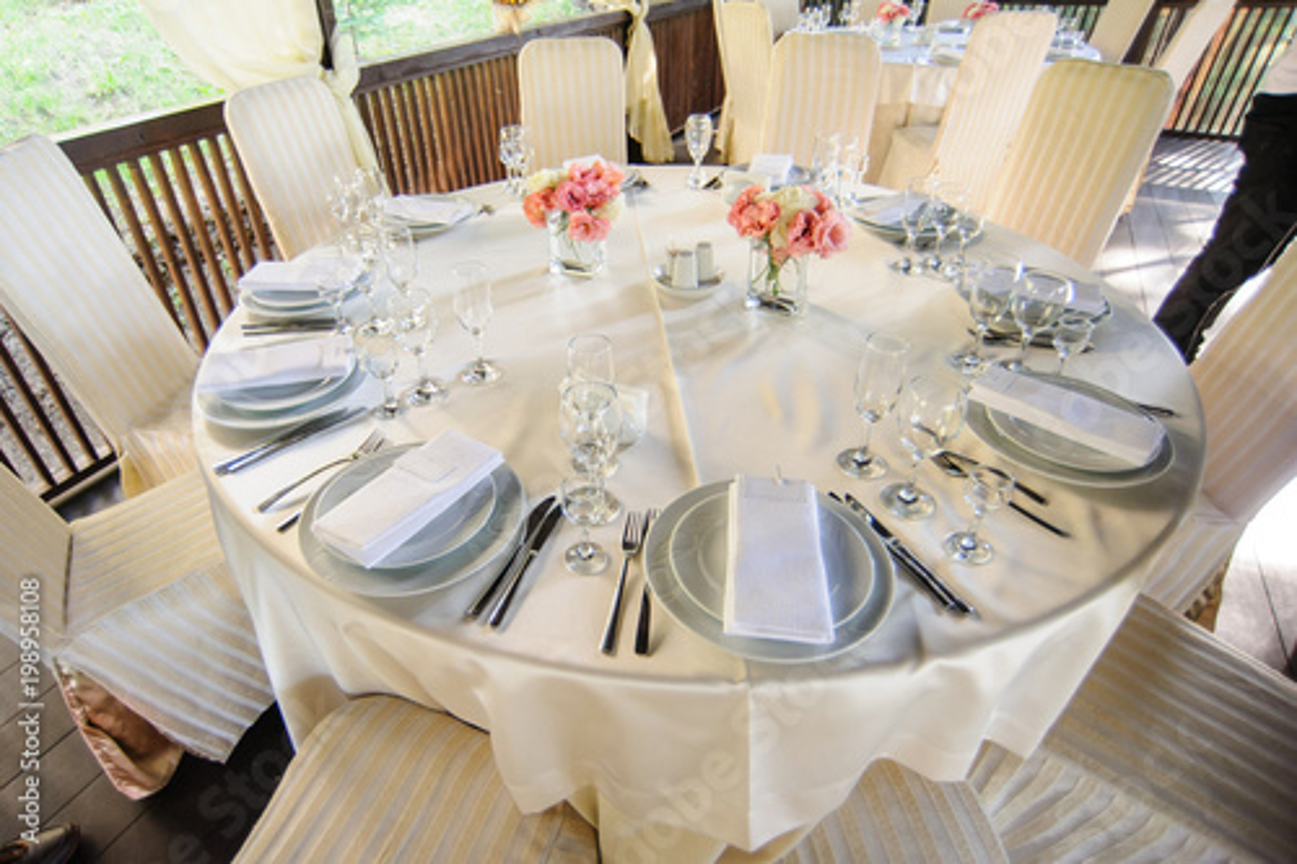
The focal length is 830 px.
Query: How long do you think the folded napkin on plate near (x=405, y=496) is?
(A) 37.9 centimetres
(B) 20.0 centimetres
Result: B
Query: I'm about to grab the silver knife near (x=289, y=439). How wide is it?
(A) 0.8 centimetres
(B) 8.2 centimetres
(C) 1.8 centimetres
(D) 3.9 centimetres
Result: C
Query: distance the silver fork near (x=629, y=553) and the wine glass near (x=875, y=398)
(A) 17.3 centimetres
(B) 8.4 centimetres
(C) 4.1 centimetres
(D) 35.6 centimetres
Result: D
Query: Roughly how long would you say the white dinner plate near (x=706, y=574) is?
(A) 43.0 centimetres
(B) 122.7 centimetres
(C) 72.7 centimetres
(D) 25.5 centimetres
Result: D
